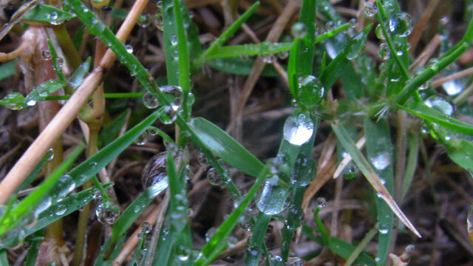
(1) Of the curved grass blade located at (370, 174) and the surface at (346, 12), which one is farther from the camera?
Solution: The surface at (346, 12).
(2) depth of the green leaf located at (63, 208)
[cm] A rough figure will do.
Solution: Looks like 7 cm.
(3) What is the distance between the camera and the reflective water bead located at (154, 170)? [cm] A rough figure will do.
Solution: I'd say 7 cm.
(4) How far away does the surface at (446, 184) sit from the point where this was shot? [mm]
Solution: 92 mm.
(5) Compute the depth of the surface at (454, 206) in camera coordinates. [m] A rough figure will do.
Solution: 0.09 m, roughly.
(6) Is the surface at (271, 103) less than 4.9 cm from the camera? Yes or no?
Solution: No
